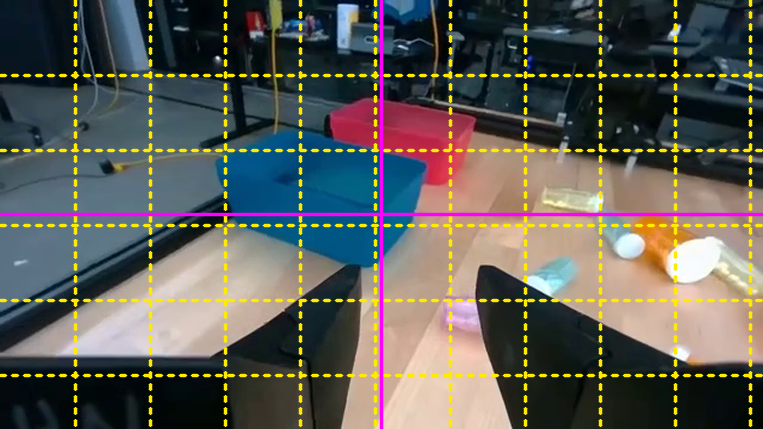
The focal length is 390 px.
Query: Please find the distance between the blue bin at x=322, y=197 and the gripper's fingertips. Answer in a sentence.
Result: I'd put it at 0.230 m.
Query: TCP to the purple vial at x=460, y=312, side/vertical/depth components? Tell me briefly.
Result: Looks like 0.047 m right, 0.111 m down and 0.155 m forward.
